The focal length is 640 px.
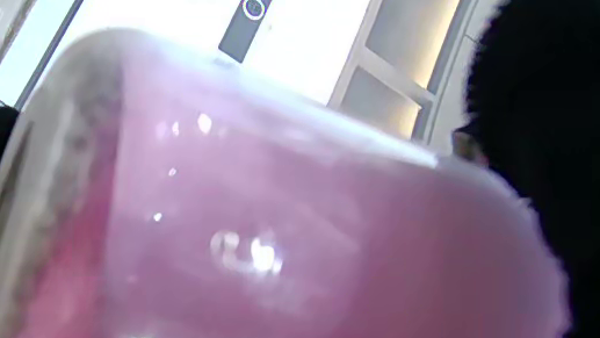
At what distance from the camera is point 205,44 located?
2.440 ft

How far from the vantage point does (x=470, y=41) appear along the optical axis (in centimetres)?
96.5

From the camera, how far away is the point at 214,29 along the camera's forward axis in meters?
0.756

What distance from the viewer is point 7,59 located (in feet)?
1.986

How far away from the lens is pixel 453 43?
37.38 inches

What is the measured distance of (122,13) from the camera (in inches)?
27.63
